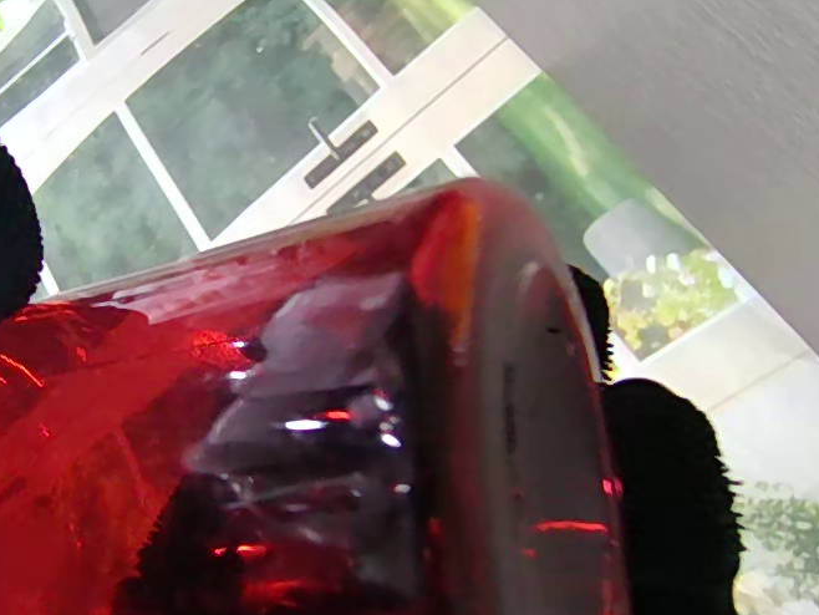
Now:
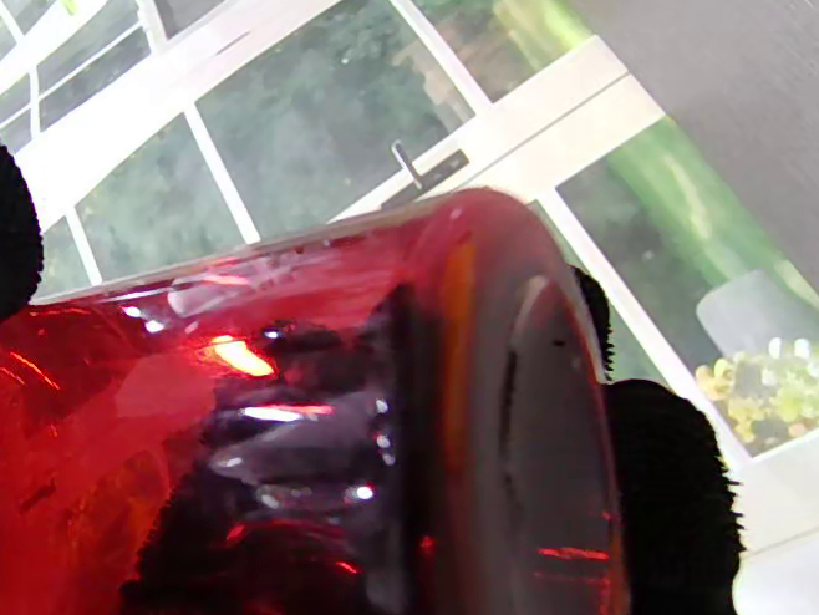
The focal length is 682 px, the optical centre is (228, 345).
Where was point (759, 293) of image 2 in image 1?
[634, 218]
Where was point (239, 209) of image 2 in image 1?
[175, 196]
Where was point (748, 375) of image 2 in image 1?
[631, 290]
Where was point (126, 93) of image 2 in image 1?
[59, 99]
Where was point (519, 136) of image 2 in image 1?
[419, 103]
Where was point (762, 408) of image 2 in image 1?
[645, 318]
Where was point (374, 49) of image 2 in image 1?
[284, 36]
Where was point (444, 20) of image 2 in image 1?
[345, 5]
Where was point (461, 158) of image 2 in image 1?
[370, 128]
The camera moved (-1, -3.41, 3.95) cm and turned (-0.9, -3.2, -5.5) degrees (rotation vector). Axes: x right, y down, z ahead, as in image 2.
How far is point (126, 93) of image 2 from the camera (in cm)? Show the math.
Match in image 1: (59, 99)
Lens distortion: small
With the camera's turn undone = (59, 99) rotated by (0.9, 3.2, 5.5) degrees = (123, 76)
Shift in y = 76 − 93 = -17 px
Pixels from centre = 76 − 345 = -269 px
Depth = (focal length × move down − pixels from centre × move ahead) / shift = (682 × (-3.41) − (-269) × 3.95) / (-17) = (-2325.62 − (-1062.55)) / (-17) = -1263.07 / (-17) = 74.3 cm
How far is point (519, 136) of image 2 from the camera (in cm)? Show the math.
Match in image 1: (419, 103)
Lens distortion: small
With the camera's turn undone = (419, 103) rotated by (0.9, 3.2, 5.5) degrees = (485, 108)
Shift in x = 485 − 519 = -34 px
Pixels from centre = 485 − 228 = 257 px
Depth = (focal length × move right − pixels from centre × move ahead) / shift = (682 × (-1) − 257 × 3.95) / (-34) = (-682 − 1015.15) / (-34) = -1697.15 / (-34) = 49.9 cm
